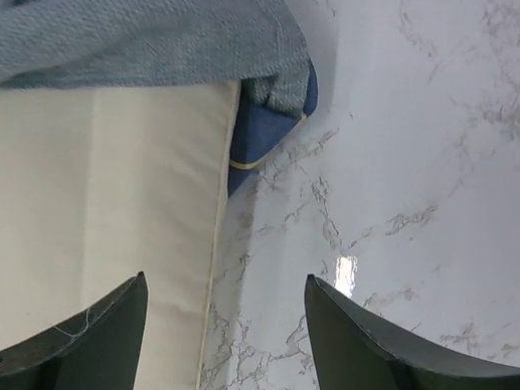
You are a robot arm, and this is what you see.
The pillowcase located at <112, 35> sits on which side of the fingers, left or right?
left

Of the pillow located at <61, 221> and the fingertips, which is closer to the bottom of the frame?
the fingertips

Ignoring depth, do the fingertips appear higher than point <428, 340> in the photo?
yes

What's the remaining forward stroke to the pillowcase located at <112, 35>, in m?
0.122

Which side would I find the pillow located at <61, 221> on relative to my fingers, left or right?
left

